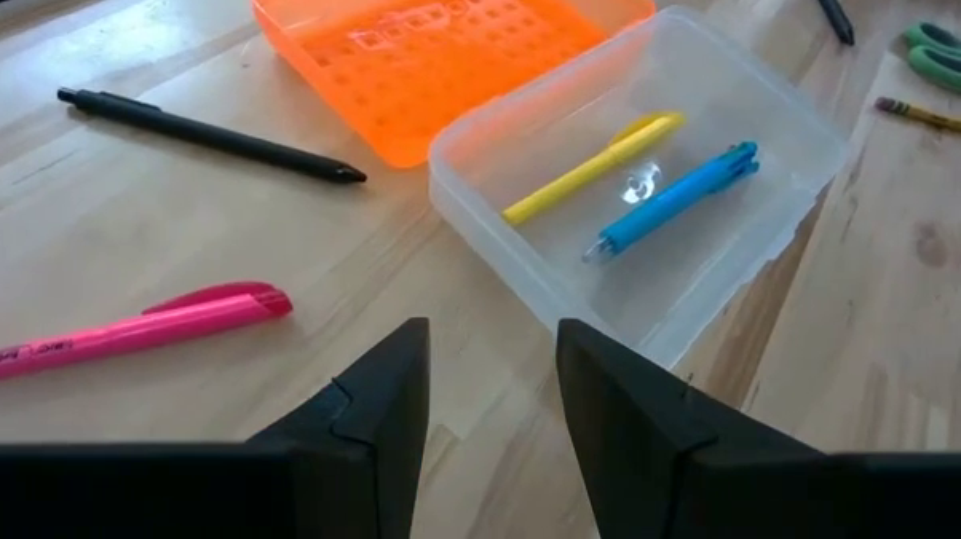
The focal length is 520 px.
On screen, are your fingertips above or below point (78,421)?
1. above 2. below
1

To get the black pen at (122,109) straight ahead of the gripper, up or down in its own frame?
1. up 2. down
1

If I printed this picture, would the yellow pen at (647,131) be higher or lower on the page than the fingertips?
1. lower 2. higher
2

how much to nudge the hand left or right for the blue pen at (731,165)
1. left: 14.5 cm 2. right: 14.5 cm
2

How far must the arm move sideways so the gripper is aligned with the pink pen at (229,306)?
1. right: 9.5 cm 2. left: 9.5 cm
2

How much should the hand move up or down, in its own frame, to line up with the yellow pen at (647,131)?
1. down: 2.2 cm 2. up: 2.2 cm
2

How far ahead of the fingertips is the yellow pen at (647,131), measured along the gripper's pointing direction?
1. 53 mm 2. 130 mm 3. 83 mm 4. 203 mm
4

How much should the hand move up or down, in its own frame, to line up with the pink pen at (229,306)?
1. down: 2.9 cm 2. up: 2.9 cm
1

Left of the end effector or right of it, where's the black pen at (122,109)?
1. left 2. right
1

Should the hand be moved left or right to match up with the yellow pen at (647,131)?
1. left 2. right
2

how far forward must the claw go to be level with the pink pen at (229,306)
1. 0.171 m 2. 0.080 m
2

